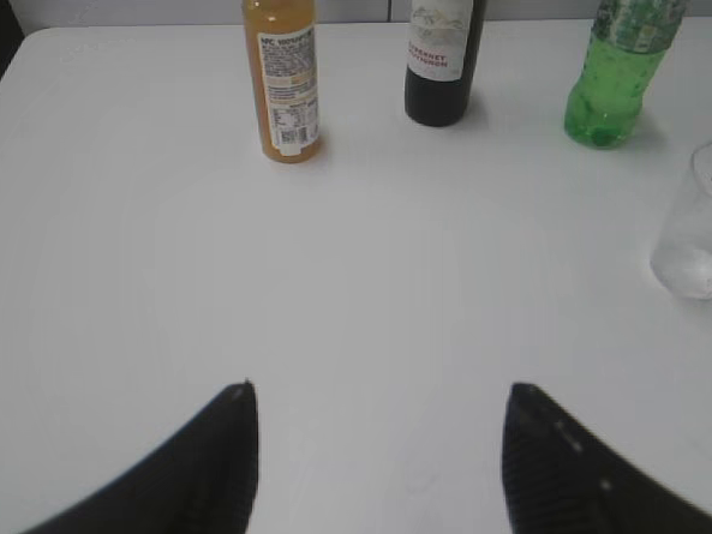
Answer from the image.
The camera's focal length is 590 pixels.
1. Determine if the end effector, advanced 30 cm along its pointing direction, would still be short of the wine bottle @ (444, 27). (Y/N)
Y.
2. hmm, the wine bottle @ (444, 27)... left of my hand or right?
Right.
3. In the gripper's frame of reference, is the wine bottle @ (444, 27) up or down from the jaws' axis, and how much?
Up 8.9 cm.
